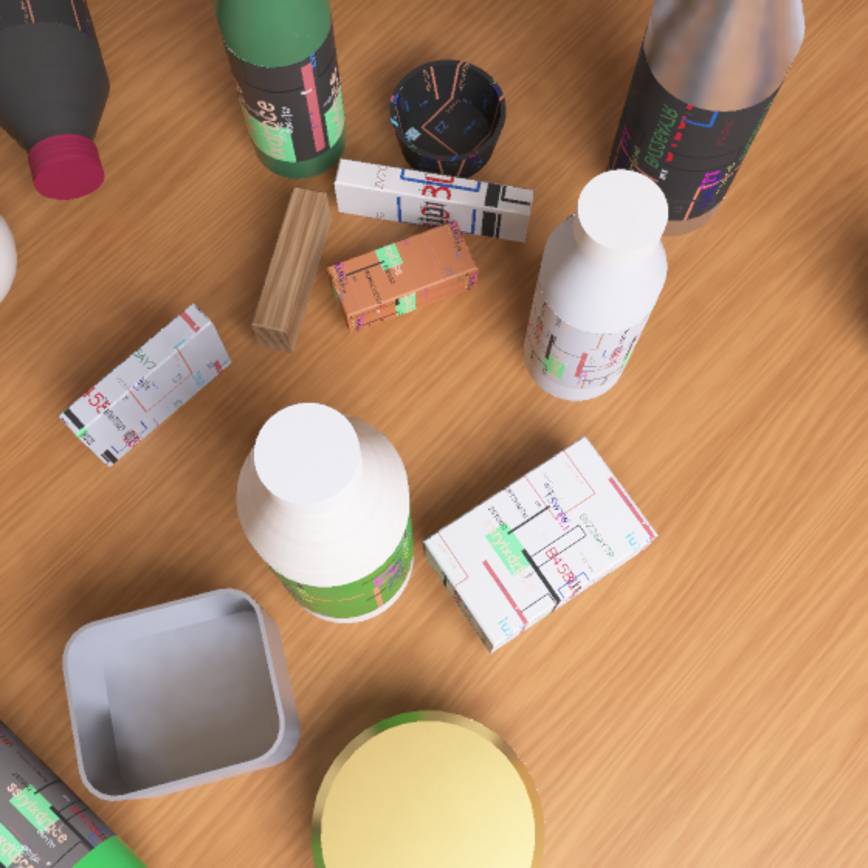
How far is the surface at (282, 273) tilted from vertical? ~90°.
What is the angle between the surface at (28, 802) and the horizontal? ~42°.
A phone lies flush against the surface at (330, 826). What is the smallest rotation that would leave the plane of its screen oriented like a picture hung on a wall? ~90°.
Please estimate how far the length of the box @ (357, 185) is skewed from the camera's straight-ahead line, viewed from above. ~80°.
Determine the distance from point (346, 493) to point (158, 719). ~178 millimetres.
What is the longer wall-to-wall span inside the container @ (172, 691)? ~71 millimetres.
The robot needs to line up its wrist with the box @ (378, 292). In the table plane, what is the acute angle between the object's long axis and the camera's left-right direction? ~22°.
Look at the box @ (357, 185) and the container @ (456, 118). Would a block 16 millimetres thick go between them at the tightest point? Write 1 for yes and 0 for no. 0
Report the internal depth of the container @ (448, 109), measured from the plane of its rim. ~22 millimetres.
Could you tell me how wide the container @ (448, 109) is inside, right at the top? ~48 millimetres.
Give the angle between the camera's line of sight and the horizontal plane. ~73°.
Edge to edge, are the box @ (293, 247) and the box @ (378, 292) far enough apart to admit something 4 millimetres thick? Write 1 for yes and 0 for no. 1
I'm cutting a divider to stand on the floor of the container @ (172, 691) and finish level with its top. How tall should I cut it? ~47 millimetres.
